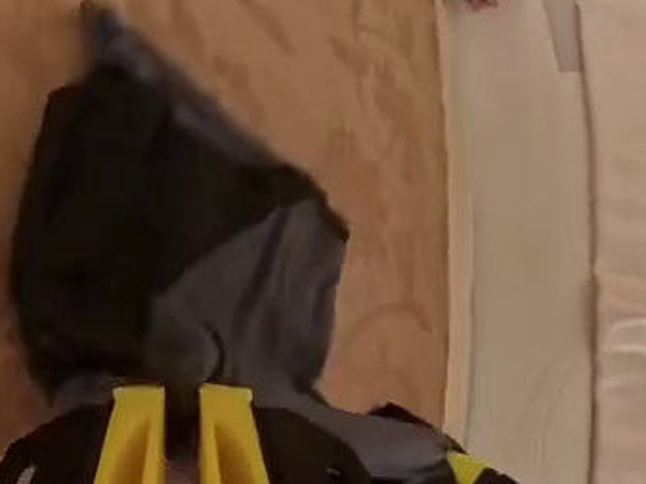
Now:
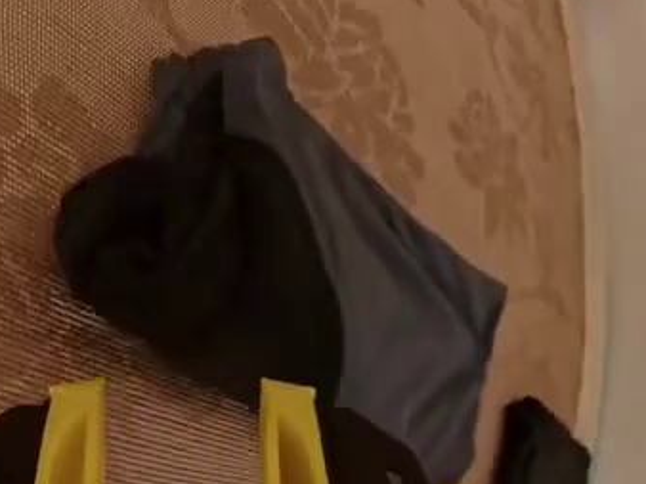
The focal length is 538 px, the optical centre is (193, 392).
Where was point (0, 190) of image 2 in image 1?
out of view
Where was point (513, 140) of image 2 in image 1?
[376, 169]
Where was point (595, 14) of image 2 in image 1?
[472, 37]
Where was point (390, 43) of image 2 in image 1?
[258, 92]
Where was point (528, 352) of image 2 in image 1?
[388, 362]
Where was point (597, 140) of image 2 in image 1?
[464, 157]
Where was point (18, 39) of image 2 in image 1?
out of view
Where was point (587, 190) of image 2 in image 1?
[452, 205]
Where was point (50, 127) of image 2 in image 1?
out of view
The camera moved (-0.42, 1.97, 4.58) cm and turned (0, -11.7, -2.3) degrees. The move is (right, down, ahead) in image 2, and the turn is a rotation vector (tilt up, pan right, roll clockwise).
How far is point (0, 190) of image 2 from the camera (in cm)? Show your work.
Same point in image 1: out of view, so can't triangulate
Depth by eye ≈ 18.7 cm
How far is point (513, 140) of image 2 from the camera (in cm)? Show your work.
Same point in image 1: (376, 169)
Lens distortion: too large to triangulate
Depth by eye ≈ 51.5 cm
